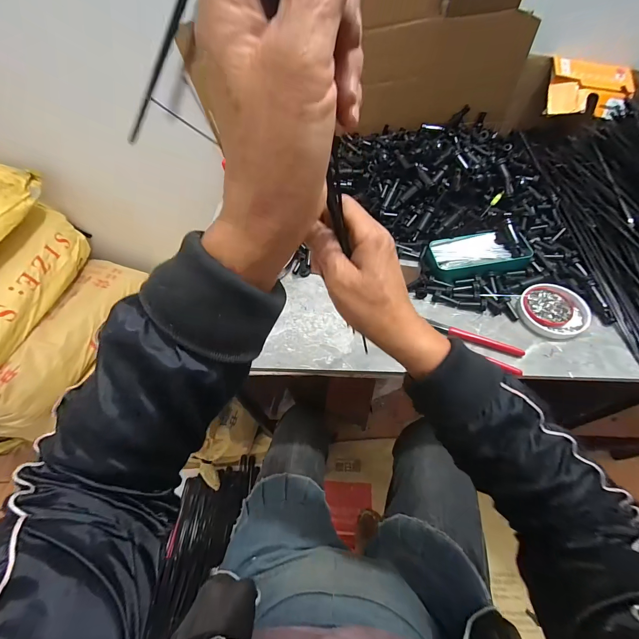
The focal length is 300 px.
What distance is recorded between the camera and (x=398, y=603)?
332 mm

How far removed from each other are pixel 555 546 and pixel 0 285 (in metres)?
1.223

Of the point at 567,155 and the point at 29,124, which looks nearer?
the point at 567,155

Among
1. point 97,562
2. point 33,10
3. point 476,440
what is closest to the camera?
point 97,562

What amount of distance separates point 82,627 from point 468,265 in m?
0.552

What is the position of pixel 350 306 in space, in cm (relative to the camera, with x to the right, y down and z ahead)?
(2.3, -1.0, 22.4)

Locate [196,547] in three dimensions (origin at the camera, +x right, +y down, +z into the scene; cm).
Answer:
(-39.7, 73.8, 98.4)

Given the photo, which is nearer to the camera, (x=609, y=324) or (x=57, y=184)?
(x=609, y=324)

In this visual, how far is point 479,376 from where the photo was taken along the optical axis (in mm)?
232

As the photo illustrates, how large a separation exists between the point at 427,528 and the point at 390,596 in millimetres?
162

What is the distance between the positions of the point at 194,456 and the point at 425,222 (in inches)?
39.30

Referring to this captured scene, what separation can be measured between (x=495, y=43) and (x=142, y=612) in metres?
0.956

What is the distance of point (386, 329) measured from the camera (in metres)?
0.226

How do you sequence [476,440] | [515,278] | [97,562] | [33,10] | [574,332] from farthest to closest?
[33,10], [515,278], [574,332], [476,440], [97,562]

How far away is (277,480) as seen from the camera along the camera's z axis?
54.5 cm

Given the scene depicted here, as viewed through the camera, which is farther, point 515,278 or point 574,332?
point 515,278

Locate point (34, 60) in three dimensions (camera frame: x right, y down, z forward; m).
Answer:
(-1.005, -0.913, 1.074)

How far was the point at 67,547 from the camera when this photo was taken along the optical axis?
0.153 m

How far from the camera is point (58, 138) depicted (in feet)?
3.918

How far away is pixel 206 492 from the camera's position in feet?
3.502

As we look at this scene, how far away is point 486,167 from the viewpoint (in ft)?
1.924

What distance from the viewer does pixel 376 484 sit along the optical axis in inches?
39.54

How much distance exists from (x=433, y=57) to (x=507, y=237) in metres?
0.449
